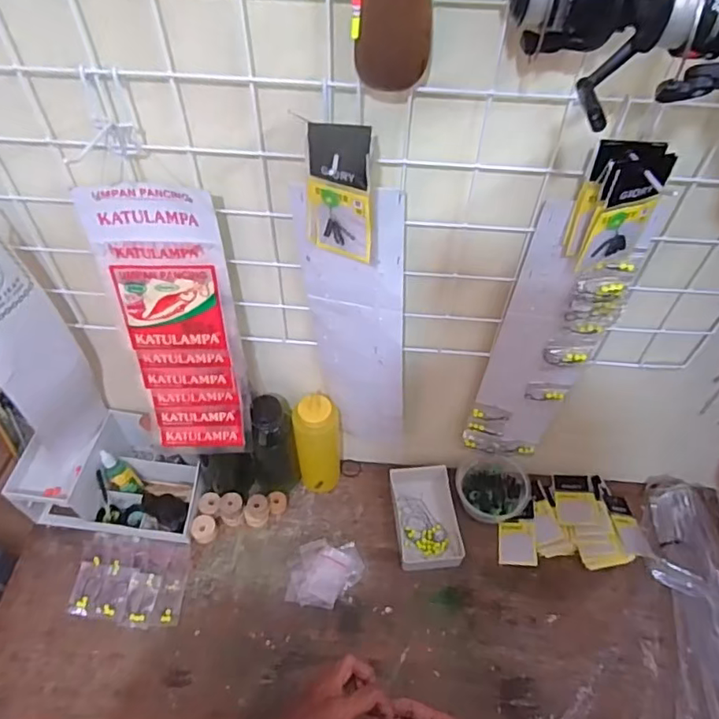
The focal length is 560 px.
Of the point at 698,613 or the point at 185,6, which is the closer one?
the point at 185,6

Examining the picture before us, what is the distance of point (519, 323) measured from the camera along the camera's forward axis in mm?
569

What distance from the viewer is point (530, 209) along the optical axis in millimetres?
481

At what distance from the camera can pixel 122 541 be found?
771 mm

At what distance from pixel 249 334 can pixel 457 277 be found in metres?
0.247

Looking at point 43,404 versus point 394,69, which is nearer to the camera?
point 394,69

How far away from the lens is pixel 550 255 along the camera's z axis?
0.496 metres

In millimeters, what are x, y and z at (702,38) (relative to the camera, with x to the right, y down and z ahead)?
(163, -152, 266)

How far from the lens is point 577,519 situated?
0.772m

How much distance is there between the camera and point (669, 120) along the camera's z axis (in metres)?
0.424

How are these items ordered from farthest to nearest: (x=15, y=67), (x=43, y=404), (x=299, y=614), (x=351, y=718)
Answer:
(x=299, y=614)
(x=43, y=404)
(x=351, y=718)
(x=15, y=67)

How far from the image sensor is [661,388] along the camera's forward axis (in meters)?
0.664

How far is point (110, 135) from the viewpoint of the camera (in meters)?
0.445

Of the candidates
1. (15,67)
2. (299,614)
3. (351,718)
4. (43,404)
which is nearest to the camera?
(15,67)

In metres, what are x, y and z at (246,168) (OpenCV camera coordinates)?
(-0.099, -0.168, 0.493)

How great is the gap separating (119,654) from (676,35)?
799 mm

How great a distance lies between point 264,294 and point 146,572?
1.397 feet

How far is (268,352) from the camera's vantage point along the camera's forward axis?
738mm

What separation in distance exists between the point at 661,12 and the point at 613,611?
27.43 inches

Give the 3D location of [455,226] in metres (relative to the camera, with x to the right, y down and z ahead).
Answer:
(0.087, -0.120, 0.506)

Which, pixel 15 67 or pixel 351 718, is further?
pixel 351 718

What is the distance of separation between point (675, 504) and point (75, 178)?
784 millimetres

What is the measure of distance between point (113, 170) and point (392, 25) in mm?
272
